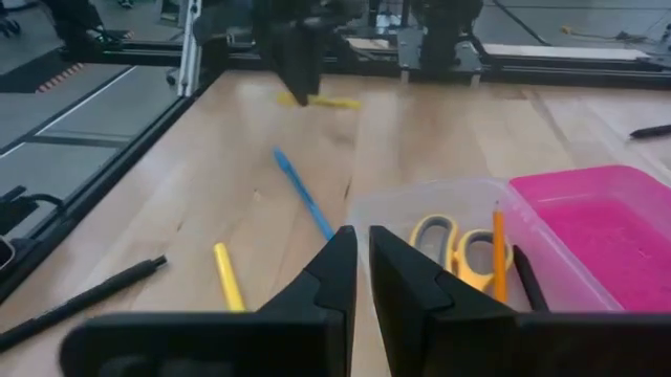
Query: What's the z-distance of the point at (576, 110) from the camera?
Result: Roughly 0.459 meters.
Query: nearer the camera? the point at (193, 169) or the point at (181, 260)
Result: The point at (181, 260).
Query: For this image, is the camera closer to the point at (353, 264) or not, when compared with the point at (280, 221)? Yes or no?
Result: Yes.
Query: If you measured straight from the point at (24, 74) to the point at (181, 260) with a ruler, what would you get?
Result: Roughly 3.450 meters.
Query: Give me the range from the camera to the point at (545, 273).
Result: Roughly 0.238 meters.
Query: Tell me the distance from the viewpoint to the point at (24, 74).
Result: Roughly 2.651 meters.
